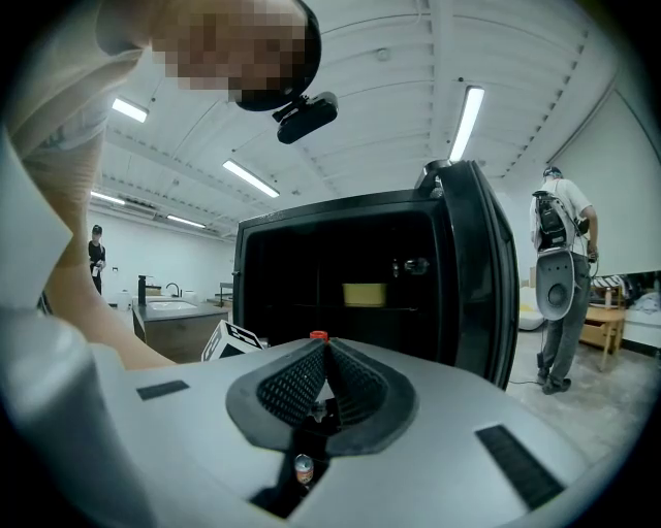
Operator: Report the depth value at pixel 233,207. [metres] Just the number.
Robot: 3.9
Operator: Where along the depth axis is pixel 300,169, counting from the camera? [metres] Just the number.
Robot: 2.7
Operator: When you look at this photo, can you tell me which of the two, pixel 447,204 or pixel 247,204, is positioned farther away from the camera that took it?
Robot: pixel 247,204
